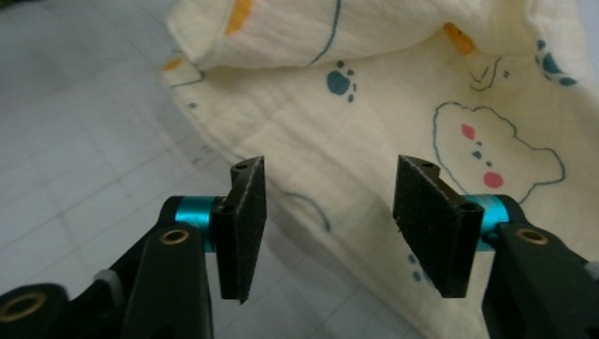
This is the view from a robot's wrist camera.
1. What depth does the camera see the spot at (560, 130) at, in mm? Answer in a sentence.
The distance from the camera to the spot at (560, 130) is 119 mm.
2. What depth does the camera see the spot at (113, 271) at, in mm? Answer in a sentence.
The distance from the camera to the spot at (113, 271) is 60 mm.
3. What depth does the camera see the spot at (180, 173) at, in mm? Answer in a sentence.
The distance from the camera to the spot at (180, 173) is 131 mm.
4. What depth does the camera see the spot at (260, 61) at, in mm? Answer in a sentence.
The distance from the camera to the spot at (260, 61) is 133 mm.
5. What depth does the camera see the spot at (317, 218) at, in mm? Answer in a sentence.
The distance from the camera to the spot at (317, 218) is 101 mm.
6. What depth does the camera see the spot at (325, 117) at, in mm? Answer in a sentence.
The distance from the camera to the spot at (325, 117) is 126 mm.
